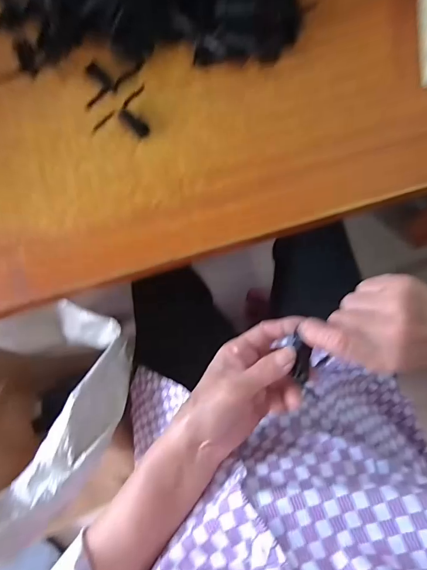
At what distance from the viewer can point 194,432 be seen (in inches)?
10.63

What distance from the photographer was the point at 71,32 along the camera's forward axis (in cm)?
45.2

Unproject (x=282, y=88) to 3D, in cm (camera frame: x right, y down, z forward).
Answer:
(9.1, -24.4, 43.5)

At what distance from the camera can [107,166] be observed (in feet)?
1.432

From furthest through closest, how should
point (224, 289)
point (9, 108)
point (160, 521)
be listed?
point (224, 289)
point (9, 108)
point (160, 521)

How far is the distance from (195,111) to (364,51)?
0.227 meters

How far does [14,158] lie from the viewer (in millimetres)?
451

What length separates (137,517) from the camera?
0.882 ft

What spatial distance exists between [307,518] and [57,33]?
22.51 inches

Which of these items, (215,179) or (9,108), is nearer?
(215,179)

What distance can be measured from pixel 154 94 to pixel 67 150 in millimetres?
128

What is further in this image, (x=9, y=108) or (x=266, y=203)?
(x=9, y=108)

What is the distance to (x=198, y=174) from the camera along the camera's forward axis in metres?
0.423

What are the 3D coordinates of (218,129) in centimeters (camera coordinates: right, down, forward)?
(1.0, -18.8, 43.0)

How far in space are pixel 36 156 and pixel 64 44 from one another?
143 millimetres

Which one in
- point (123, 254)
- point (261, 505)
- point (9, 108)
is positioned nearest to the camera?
point (261, 505)

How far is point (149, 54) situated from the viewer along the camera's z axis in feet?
1.520

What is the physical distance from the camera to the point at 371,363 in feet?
0.811

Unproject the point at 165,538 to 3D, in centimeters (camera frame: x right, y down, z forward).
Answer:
(-3.7, 20.6, 27.0)

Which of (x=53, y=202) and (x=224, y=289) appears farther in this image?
(x=224, y=289)

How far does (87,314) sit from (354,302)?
34.9 centimetres

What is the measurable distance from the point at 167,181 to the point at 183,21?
0.194 meters

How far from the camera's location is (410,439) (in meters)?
0.382
